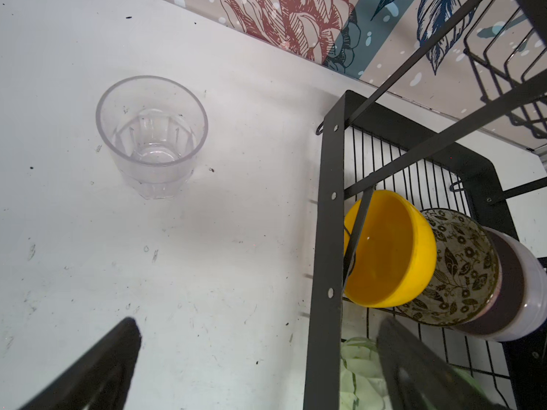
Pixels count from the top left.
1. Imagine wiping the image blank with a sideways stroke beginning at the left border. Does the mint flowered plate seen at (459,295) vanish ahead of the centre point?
no
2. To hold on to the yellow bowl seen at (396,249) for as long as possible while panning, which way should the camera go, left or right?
right
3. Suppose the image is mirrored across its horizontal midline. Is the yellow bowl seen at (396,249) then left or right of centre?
right
